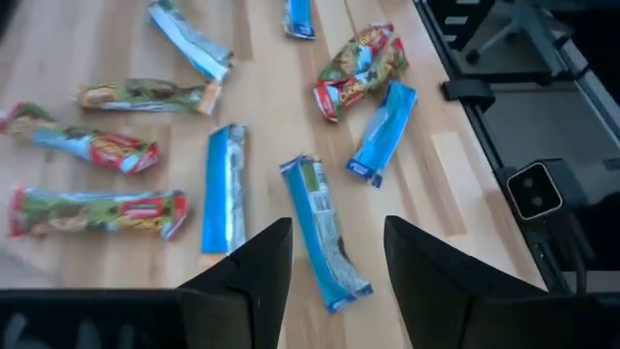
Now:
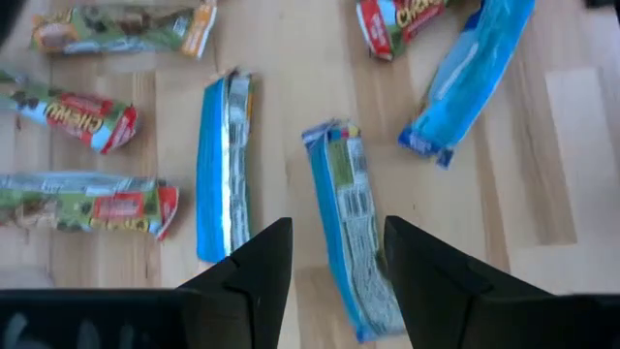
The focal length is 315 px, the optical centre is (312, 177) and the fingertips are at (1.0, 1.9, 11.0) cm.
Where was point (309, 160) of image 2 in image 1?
[285, 182]
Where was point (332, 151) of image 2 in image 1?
[304, 169]
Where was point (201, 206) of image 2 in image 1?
[209, 209]
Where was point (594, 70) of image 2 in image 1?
[456, 133]
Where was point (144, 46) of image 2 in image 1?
[166, 107]
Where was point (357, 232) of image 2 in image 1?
[324, 221]
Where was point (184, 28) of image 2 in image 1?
[198, 97]
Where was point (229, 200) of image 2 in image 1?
[231, 203]
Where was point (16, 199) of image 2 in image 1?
[51, 204]
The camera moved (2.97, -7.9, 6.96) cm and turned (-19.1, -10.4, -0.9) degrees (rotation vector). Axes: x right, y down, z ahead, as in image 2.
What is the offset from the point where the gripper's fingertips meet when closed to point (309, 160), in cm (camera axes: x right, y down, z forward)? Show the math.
In image 1: (285, 182)
Lens distortion: small
Corrected for the turn = (285, 182) rotated by (19.1, 10.4, 0.9) degrees = (344, 73)
Parallax in y = 73 - 160 = -87 px
Pixels from centre = 73 - 177 = -104 px
Depth = (focal length · move down - pixels from centre · move ahead) / parallax = (315 · (-7.9) - (-104) · 6.96) / (-87) = (-2488.5 - (-723.84)) / (-87) = -1764.66 / (-87) = 20.3 cm
Right of the camera = (x - centre x) · depth / focal length = (309 - 312) · 20.3 / 315 = -0.2 cm
Down from the camera = (y - centre y) · depth / focal length = (160 - 177) · 20.3 / 315 = -1.1 cm
From the fingertips = (right, down, depth) - fingertips = (-0.2, -1.1, 20.3) - (1.0, 1.9, 11.0) = (-1.2, -3.0, 9.3) cm
Would the fingertips close on that exact spot? no
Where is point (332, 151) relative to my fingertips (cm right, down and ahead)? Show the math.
In image 1: (304, 169)
Lens distortion: small
Corrected for the turn = (304, 169) rotated by (19.1, 10.4, 0.9) degrees = (365, 58)
Parallax in y = 58 - 151 = -93 px
Pixels from centre = 58 - 177 = -119 px
Depth = (focal length · move down - pixels from centre · move ahead) / parallax = (315 · (-7.9) - (-119) · 6.96) / (-93) = (-2488.5 - (-828.24)) / (-93) = -1660.26 / (-93) = 17.9 cm
Right of the camera = (x - centre x) · depth / focal length = (332 - 312) · 17.9 / 315 = 1.1 cm
Down from the camera = (y - centre y) · depth / focal length = (151 - 177) · 17.9 / 315 = -1.5 cm
From the fingertips = (right, down, depth) - fingertips = (1.1, -1.5, 17.9) - (1.0, 1.9, 11.0) = (0.1, -3.4, 6.9) cm
Would the fingertips close on that exact spot? no
